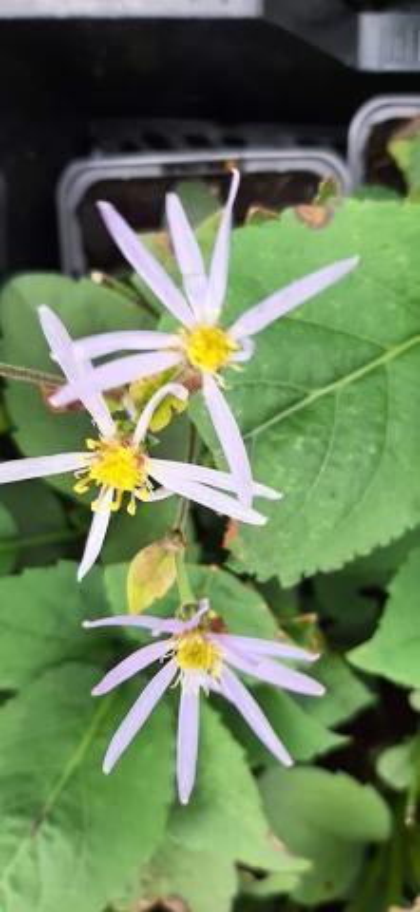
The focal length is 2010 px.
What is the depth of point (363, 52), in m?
0.304
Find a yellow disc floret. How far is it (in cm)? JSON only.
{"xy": [114, 472], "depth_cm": 23.1}
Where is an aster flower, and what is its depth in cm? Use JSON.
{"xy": [194, 320], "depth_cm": 22.6}
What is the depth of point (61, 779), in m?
0.274
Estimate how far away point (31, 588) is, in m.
0.277
